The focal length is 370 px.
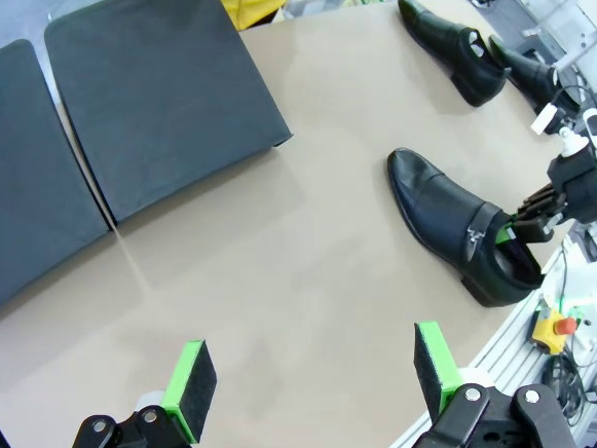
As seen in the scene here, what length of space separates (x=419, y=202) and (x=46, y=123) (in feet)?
1.488

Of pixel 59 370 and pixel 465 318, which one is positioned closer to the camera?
pixel 59 370

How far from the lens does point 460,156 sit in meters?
0.575

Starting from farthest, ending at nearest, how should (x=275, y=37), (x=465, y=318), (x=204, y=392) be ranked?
(x=275, y=37) > (x=465, y=318) > (x=204, y=392)

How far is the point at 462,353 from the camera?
462 millimetres

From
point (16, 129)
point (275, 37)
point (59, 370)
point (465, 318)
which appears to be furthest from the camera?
point (275, 37)

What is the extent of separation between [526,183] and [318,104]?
42.4 centimetres

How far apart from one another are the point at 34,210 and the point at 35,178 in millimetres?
31

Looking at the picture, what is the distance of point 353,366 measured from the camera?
41.6 centimetres

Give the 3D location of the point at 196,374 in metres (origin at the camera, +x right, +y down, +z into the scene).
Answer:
(-0.035, 0.051, 0.117)

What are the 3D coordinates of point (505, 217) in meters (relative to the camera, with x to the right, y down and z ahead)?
(0.266, -0.010, 0.432)

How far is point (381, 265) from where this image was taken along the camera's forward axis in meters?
0.468

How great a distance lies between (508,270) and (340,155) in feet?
0.896

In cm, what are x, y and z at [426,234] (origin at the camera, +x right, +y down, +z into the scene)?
(17.1, 1.4, 47.8)

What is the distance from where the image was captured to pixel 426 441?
0.072 metres

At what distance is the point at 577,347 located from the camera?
68.5 cm

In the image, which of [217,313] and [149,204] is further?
[217,313]

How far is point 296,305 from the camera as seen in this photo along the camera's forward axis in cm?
42.0

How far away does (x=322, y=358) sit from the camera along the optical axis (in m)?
0.409

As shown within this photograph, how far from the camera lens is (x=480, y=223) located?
1.431ft

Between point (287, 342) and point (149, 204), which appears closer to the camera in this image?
point (149, 204)

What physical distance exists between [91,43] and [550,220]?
0.552 metres

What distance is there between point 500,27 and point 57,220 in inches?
118.57
